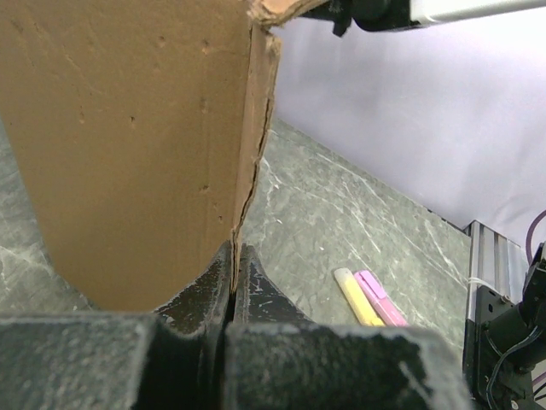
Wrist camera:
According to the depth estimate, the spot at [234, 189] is 14.0 cm from the camera.
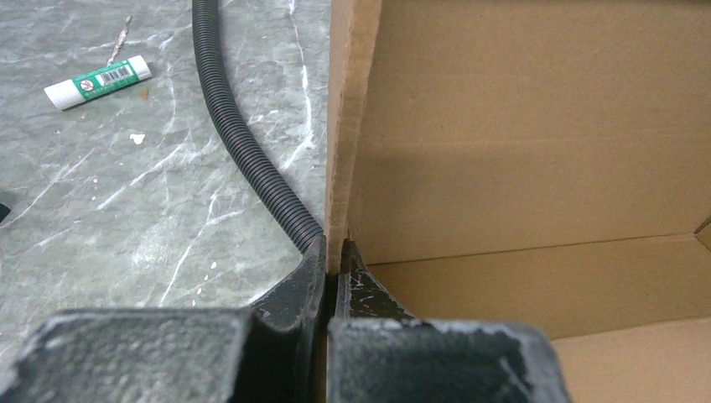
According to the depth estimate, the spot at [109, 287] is 25.5 cm from the camera.
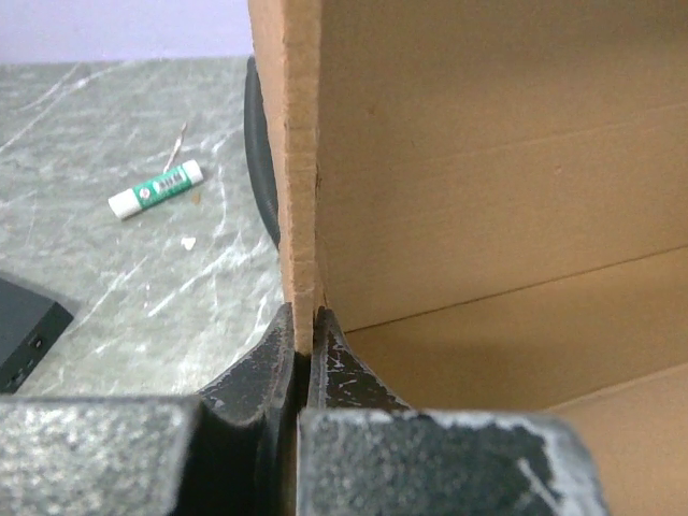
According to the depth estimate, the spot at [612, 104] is 16.2 cm from the camera.
